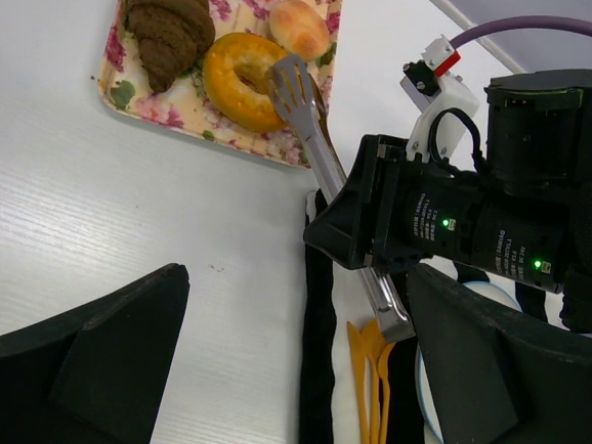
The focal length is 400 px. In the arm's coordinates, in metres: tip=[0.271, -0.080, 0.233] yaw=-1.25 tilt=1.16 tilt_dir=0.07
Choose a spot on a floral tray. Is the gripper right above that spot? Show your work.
Floral tray: at (241, 0)
Spot straight below the gripper: (179, 295)
Offset right in the image ≈ 0.039 m
Offset up in the image ≈ 0.297 m
Image right, in the arm's axes = (cos(yaw), sin(yaw)) = (cos(-1.25), sin(-1.25)) = (0.315, -0.949)
Image up, in the arm's axes = (-sin(yaw), cos(yaw)) = (0.949, 0.315)
Move = offset right × image right + offset up × image up = 0.039 × (0.315, -0.949) + 0.297 × (0.949, 0.315) = (0.294, 0.057) m
Goal = tip + move = (0.271, -0.080) + (0.294, 0.057) = (0.565, -0.023) m
Length of the move = √(0.294² + 0.057²) = 0.299 m
Lined up (within 0.02 m)? 0.299 ≥ 0.02, so no
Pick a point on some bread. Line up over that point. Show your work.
Bread: at (297, 28)
Spot straight below the gripper: (179, 295)
Offset right in the image ≈ 0.087 m
Offset up in the image ≈ 0.260 m
Image right, in the arm's axes = (cos(yaw), sin(yaw)) = (cos(-1.25), sin(-1.25)) = (0.315, -0.949)
Image up, in the arm's axes = (-sin(yaw), cos(yaw)) = (0.949, 0.315)
Move = offset right × image right + offset up × image up = 0.087 × (0.315, -0.949) + 0.260 × (0.949, 0.315) = (0.274, -0.001) m
Goal = tip + move = (0.271, -0.080) + (0.274, -0.001) = (0.545, -0.081) m
Length of the move = √(0.274² + (-0.001)²) = 0.274 m
Lined up already (within 0.02 m)? 0.274 ≥ 0.02, so no
